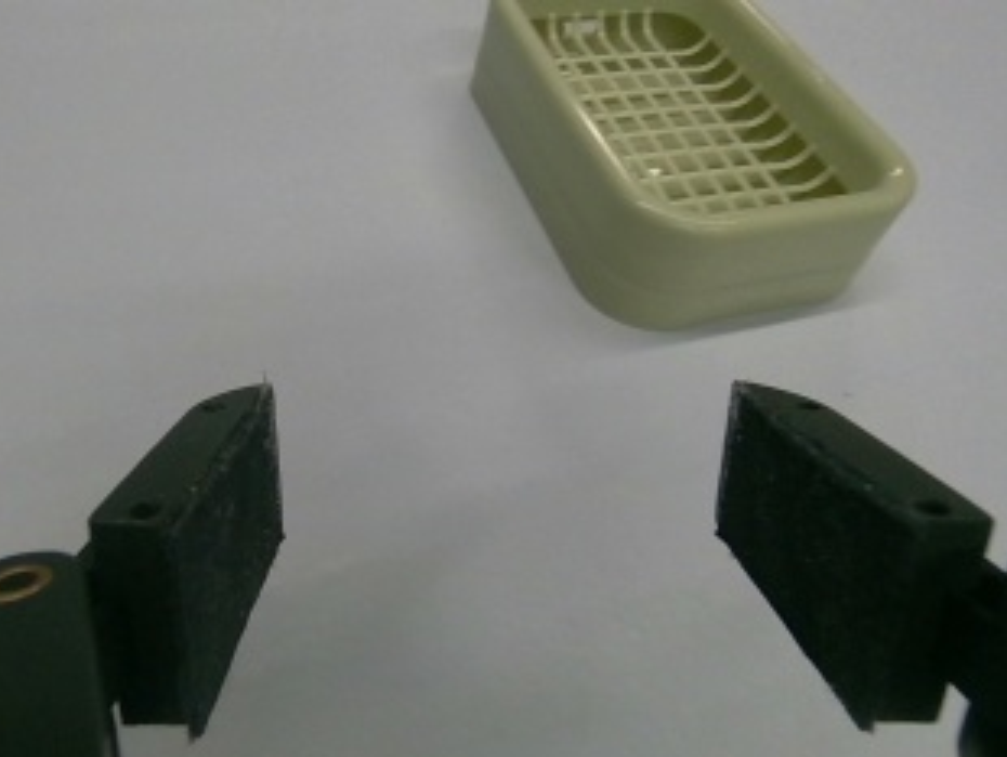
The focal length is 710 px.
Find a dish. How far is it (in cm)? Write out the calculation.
Position in the image: (696, 154)
Opposite edges: (508, 165), (911, 165)
Apparent size = 911 - 508 = 403 px
Physical size ≈ 10.4 cm
Depth = focal length × physical size / apparent size = 710 × 10.4 / 403 = 18.3 cm
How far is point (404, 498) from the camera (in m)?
0.147
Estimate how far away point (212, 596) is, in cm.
7.5
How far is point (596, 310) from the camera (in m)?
0.182
